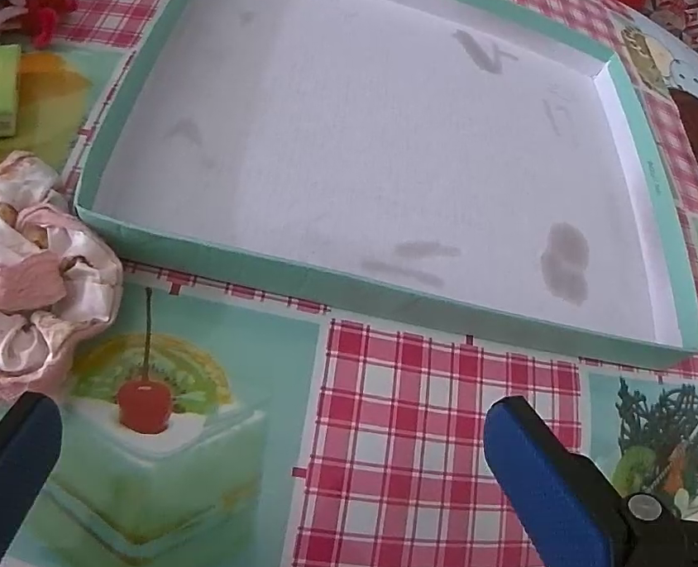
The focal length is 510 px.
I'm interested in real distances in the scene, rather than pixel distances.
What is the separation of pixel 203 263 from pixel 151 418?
60mm

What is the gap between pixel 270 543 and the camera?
6.18 inches

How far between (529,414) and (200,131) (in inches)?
7.30

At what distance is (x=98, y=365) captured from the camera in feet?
0.55

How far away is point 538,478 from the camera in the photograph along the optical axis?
0.289 ft

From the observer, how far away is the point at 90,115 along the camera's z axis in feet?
0.69

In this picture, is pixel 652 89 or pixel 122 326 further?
pixel 652 89

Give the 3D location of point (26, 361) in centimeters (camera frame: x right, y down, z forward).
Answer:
(-10.6, 2.8, 14.4)

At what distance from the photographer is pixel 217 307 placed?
0.19 m

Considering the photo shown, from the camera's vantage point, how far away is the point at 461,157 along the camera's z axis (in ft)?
0.83

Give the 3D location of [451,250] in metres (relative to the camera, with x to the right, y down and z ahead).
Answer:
(0.047, -0.015, 0.228)

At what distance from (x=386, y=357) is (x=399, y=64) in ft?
0.56

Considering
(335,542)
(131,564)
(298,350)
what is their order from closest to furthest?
(131,564)
(335,542)
(298,350)

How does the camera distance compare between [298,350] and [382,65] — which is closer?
[298,350]

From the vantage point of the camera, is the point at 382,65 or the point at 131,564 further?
the point at 382,65

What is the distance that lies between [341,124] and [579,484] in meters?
0.20

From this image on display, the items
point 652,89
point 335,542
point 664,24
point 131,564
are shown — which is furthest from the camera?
point 664,24

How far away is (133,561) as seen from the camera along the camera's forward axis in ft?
0.46

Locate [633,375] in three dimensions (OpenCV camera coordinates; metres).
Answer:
(0.149, 0.049, 0.231)

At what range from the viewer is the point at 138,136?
20.8 centimetres

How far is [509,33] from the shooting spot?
1.034 feet

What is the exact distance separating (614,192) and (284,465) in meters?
0.25

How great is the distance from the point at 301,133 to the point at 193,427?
142 mm
